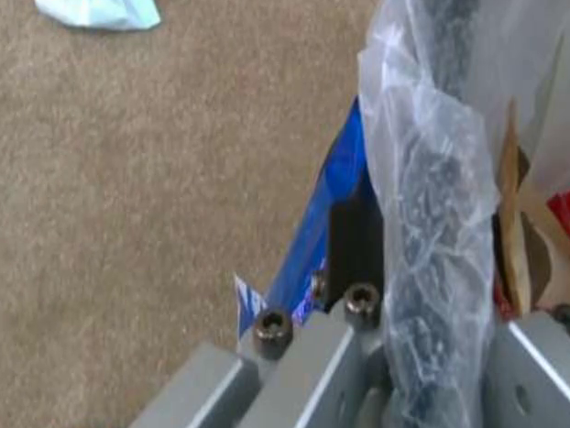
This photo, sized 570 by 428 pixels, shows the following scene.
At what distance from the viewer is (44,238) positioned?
0.456 meters

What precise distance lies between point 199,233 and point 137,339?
0.092m

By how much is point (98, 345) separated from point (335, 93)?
31.3 cm

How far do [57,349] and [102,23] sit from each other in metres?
0.263

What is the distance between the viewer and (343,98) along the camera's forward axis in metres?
0.521

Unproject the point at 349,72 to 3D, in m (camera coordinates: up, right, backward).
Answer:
(0.127, 0.078, -0.526)

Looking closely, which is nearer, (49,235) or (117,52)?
(49,235)

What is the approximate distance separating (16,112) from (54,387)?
221 mm

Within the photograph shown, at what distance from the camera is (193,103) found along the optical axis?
51.0 cm

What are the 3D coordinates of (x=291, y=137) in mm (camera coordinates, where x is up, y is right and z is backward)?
(64, 9, -502)

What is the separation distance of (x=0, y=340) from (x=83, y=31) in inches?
10.26

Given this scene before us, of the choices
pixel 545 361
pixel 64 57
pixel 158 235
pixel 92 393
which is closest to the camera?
pixel 545 361

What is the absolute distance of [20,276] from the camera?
44.4 centimetres

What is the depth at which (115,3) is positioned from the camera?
514 mm

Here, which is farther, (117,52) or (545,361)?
(117,52)

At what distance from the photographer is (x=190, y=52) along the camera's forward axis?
531 mm

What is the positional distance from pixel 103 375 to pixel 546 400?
40.7 centimetres

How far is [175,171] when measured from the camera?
48.4 centimetres

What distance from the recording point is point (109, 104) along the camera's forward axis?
0.505m

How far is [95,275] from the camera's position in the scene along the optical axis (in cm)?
44.6

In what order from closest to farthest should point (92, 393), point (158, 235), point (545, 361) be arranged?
point (545, 361) → point (92, 393) → point (158, 235)

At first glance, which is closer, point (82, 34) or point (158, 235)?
point (158, 235)

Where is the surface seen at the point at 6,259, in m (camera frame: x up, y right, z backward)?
(-0.031, -0.254, -0.449)
